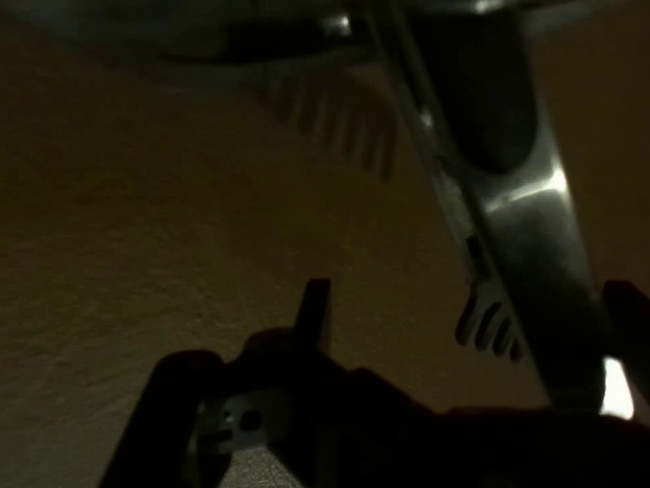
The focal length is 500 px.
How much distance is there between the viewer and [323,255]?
26.0 cm

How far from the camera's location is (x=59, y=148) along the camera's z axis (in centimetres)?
19.7

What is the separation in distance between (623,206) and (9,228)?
1.425 feet

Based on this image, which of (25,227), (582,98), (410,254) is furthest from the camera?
(582,98)

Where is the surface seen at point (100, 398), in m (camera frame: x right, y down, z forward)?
(-0.091, 0.063, 0.212)

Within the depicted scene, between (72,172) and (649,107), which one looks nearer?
(72,172)

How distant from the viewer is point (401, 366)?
295 millimetres

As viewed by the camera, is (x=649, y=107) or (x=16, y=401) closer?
(x=16, y=401)

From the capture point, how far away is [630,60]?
0.399 m

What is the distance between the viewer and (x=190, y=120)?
220 millimetres

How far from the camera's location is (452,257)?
306 mm

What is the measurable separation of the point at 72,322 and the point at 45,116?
0.079 metres

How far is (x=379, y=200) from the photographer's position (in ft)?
0.899

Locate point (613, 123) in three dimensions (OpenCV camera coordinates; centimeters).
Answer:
(23.8, -10.0, 39.1)

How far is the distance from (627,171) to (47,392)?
1.449ft

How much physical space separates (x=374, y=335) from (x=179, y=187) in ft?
0.441

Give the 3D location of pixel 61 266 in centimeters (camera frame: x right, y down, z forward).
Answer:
(-10.1, 0.9, 20.1)

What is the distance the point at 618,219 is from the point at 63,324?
41.3cm

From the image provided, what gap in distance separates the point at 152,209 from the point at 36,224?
0.135 feet

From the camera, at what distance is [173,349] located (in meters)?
0.225

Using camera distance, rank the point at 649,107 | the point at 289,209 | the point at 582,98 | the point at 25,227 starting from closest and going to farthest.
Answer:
the point at 25,227 < the point at 289,209 < the point at 582,98 < the point at 649,107

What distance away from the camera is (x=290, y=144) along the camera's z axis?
0.244 meters

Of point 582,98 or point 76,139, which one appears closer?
point 76,139
